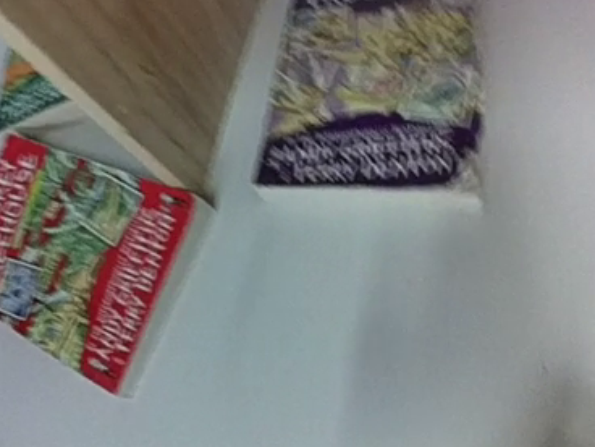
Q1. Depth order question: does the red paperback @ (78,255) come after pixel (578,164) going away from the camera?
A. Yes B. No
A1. A

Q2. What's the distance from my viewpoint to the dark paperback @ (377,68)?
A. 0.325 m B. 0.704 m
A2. A

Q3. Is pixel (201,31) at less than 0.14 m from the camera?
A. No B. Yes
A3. A

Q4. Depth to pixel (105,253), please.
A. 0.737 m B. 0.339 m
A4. B

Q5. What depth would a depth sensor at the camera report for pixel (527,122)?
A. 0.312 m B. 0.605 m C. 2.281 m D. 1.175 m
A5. A

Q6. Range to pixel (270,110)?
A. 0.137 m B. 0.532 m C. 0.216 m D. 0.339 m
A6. D

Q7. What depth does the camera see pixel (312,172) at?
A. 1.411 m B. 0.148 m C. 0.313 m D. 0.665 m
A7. C

